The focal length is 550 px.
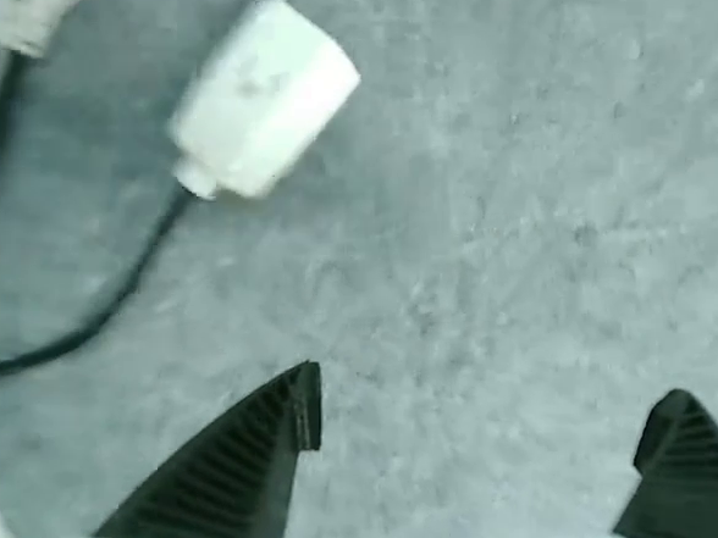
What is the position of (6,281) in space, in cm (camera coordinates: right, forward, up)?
(-11.3, 17.9, -0.4)

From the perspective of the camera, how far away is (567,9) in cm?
16.5

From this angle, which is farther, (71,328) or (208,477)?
(71,328)

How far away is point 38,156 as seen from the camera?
0.561 ft

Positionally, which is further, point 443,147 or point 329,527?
point 329,527

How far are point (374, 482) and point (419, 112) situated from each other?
12.7 centimetres

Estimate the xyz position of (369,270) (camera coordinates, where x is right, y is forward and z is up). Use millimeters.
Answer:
(3, 178, 0)

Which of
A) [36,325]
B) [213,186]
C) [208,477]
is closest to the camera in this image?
[208,477]

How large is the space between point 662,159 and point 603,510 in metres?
0.126

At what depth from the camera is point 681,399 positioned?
104 mm

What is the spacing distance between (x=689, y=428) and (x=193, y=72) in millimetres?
155

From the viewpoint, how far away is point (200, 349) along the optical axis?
7.21 inches

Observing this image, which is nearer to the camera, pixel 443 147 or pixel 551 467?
pixel 443 147

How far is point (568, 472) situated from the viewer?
0.195 metres

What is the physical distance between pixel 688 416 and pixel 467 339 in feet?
0.280

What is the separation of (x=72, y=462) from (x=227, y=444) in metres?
0.128

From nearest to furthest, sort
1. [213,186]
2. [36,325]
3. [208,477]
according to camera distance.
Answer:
1. [208,477]
2. [213,186]
3. [36,325]

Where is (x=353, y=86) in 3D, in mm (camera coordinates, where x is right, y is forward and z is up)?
(-2, 167, 55)

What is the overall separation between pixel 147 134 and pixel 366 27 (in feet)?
0.242

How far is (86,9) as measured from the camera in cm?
16.2

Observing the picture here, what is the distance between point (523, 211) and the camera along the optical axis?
0.176 meters

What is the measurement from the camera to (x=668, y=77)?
6.62 inches

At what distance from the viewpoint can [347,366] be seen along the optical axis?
0.184 meters
